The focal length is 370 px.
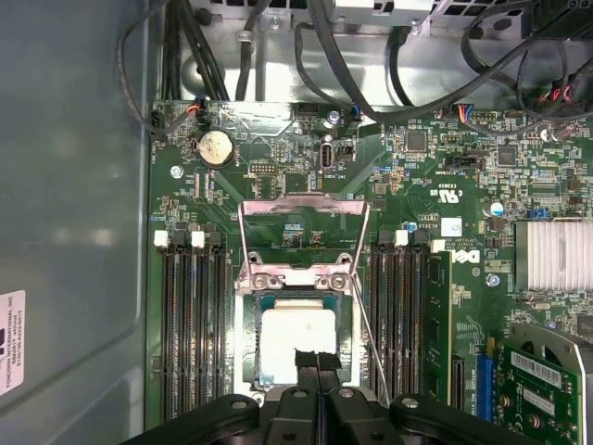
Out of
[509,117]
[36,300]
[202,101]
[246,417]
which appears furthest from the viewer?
[509,117]

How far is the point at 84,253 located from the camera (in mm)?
153

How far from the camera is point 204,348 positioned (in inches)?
8.60

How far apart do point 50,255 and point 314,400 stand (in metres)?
0.105

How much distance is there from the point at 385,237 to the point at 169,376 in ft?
0.497

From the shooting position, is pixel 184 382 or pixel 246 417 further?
pixel 184 382

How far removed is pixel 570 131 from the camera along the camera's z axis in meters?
0.229

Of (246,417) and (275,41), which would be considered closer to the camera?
(246,417)

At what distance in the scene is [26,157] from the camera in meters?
0.116

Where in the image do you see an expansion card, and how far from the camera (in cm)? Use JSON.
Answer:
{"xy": [548, 380], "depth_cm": 17.2}

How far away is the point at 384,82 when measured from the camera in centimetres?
24.2

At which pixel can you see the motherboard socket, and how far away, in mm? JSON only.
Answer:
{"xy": [250, 319], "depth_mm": 220}

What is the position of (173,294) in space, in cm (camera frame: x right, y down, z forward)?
(-7.2, 4.0, 21.9)

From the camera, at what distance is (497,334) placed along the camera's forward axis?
22.8 cm

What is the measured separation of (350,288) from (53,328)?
0.152 meters

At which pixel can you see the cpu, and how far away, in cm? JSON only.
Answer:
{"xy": [294, 336], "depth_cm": 21.4}

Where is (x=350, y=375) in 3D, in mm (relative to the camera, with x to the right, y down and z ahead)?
(34, 90, 222)

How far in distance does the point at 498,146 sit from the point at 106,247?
23.4cm

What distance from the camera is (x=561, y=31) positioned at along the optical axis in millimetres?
179

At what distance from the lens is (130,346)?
201 mm
